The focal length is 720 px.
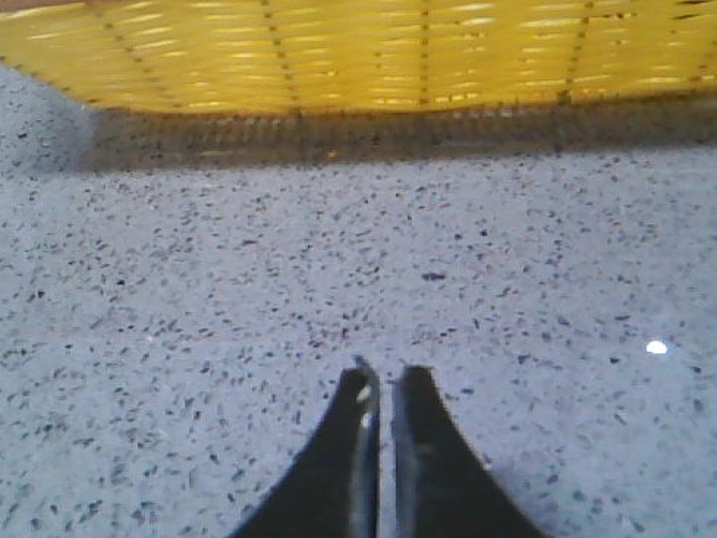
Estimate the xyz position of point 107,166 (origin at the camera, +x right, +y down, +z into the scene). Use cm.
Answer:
(-8.4, -3.5, 24.3)

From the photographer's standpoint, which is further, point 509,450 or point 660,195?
point 660,195

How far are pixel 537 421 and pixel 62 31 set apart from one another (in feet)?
0.548

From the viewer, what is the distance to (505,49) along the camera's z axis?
0.211 m

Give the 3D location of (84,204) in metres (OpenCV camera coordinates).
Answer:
(-0.086, -0.020, 0.229)

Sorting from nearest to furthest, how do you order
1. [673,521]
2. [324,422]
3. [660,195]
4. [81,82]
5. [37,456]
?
[324,422] → [673,521] → [37,456] → [660,195] → [81,82]

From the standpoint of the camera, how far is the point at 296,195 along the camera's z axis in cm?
22.4

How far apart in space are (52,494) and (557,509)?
104 millimetres

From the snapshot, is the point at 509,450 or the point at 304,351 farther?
the point at 304,351

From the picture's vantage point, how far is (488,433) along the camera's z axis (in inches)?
6.19

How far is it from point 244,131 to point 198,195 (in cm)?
3.8

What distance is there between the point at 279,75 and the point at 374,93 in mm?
32

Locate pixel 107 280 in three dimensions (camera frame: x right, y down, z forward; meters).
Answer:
(-0.069, 0.003, 0.203)

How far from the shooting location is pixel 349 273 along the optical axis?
0.197 m

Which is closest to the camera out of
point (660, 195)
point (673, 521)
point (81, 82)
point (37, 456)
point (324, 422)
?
point (324, 422)

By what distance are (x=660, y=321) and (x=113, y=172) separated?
0.175m

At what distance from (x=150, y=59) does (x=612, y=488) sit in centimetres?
17.3

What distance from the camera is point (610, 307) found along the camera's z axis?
18.0 cm

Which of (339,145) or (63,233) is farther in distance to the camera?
(339,145)

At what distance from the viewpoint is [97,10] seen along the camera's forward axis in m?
0.197

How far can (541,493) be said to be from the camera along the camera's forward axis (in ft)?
0.482

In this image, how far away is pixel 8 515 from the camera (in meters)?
0.154

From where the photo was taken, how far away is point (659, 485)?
0.146 meters
